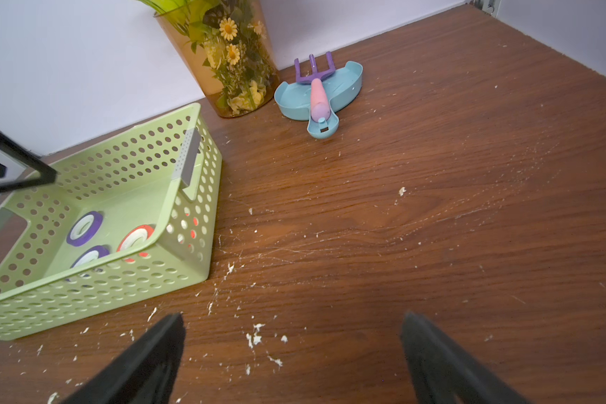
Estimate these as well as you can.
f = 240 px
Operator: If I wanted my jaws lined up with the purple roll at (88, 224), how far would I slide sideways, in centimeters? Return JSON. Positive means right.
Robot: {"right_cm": -31.3}
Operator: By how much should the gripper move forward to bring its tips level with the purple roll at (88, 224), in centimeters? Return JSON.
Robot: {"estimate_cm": 25.5}
